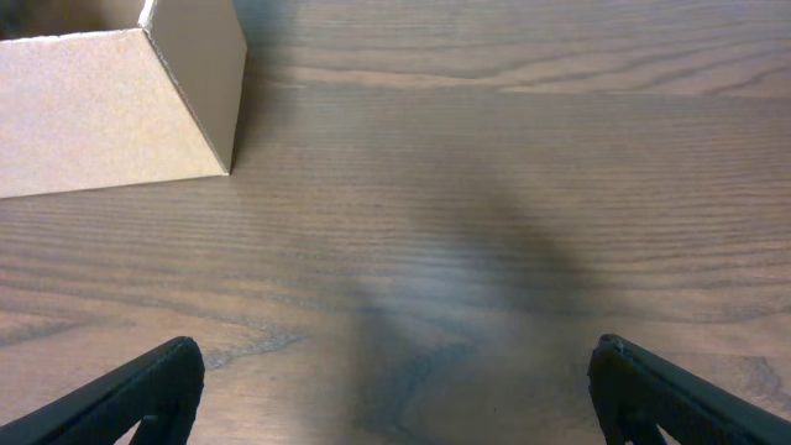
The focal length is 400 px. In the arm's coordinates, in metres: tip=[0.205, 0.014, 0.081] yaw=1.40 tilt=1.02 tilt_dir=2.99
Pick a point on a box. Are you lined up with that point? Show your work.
Box: pixel (121, 87)
Where the gripper would land if it went straight down: (398, 422)
Offset right in the picture ≈ -0.129 m
Offset up in the picture ≈ 0.132 m
Picture right, in the arm's axes = (cos(yaw), sin(yaw)) = (cos(1.40), sin(1.40)) = (0.170, 0.985)
Picture up, in the arm's axes = (-sin(yaw), cos(yaw)) = (-0.985, 0.170)
Move = offset right × picture right + offset up × picture up = -0.129 × (0.170, 0.985) + 0.132 × (-0.985, 0.170) = (-0.152, -0.105) m
Goal = tip + move = (0.205, 0.014) + (-0.152, -0.105) = (0.053, -0.091) m
Distance to move = √((-0.152)² + (-0.105)²) = 0.185 m
Lined up (within 0.02 m)? 0.185 ≥ 0.02, so no
